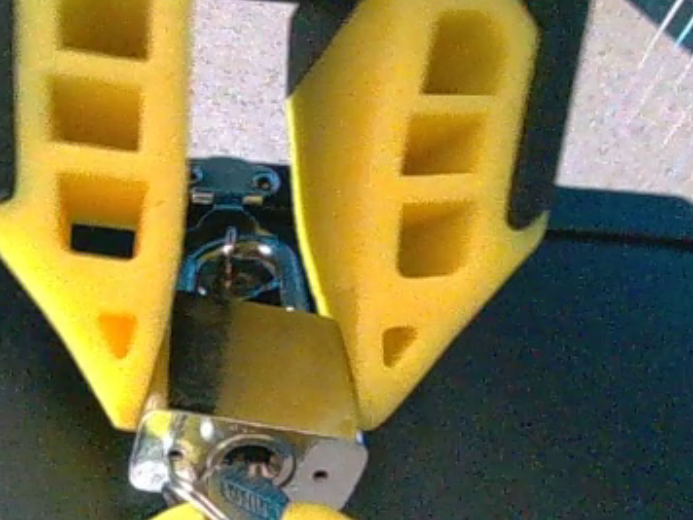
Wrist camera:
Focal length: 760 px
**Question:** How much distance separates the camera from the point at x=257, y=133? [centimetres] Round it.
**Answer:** 45 cm

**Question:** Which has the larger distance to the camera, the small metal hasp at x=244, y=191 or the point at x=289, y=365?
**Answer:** The small metal hasp at x=244, y=191

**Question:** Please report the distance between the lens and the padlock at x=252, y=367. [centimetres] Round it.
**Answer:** 10 cm

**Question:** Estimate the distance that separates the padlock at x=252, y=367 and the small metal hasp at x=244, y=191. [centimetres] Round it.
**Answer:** 6 cm

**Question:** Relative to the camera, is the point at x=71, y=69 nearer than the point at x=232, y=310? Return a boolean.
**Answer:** True

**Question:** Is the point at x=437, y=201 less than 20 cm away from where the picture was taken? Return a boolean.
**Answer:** True

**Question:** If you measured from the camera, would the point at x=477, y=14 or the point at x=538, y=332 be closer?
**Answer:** The point at x=477, y=14

